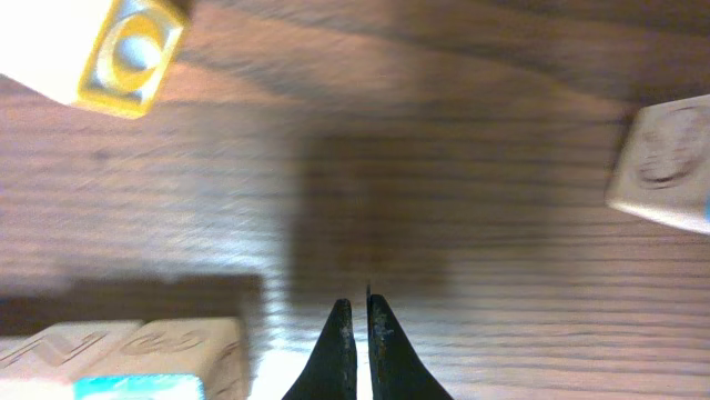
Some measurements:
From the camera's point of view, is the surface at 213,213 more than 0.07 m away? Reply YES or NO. YES
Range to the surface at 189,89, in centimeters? 10.3 cm
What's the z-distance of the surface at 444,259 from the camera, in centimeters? 10.6 cm
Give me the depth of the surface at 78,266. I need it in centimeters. 10.8 cm
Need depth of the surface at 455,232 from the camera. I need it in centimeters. 10.6 cm
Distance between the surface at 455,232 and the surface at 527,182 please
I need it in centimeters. 2.5 cm
